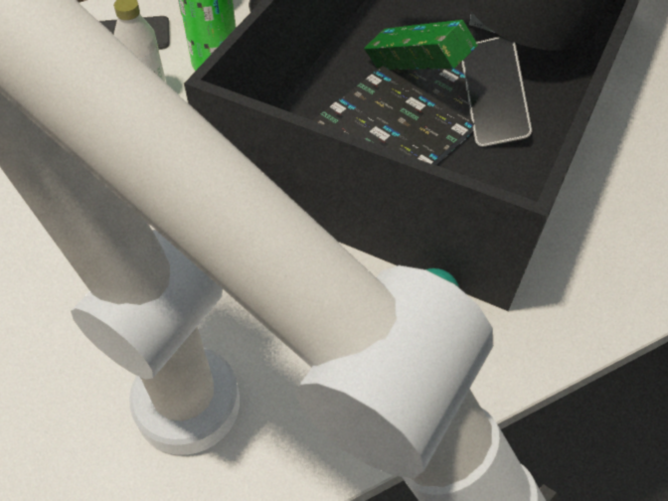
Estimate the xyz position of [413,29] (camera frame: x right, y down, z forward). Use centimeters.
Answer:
(10.4, -29.1, 93.6)

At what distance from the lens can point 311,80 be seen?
1.013 meters

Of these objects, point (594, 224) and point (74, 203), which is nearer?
point (74, 203)

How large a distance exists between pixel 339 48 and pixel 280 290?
762 mm

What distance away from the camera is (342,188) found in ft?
2.516

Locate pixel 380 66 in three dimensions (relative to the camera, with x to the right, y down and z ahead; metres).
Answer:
(0.066, -0.263, 1.013)

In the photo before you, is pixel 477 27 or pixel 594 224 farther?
pixel 477 27

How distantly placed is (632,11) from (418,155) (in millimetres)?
297

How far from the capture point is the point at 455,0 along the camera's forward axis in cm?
112.6

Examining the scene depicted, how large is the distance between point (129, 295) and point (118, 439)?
254 mm

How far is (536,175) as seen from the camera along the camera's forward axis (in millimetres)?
910

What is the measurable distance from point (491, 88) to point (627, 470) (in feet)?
2.561

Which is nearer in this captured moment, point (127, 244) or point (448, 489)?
point (448, 489)

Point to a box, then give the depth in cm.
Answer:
[421,46], 87.6 cm

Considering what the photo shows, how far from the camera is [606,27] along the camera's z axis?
1088 millimetres

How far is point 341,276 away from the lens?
37.4 centimetres

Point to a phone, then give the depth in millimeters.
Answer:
(496,92), 940 millimeters

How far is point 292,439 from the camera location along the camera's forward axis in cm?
70.5

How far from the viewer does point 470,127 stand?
0.935 meters
